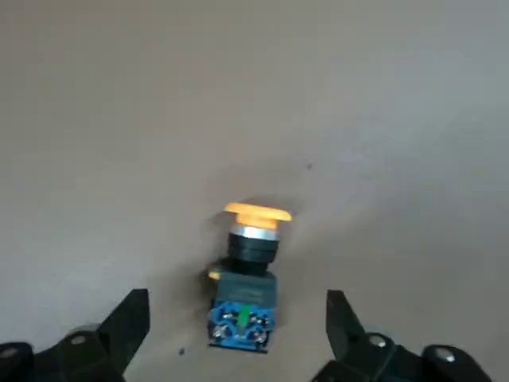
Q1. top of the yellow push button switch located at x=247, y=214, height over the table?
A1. About 1.1 inches.

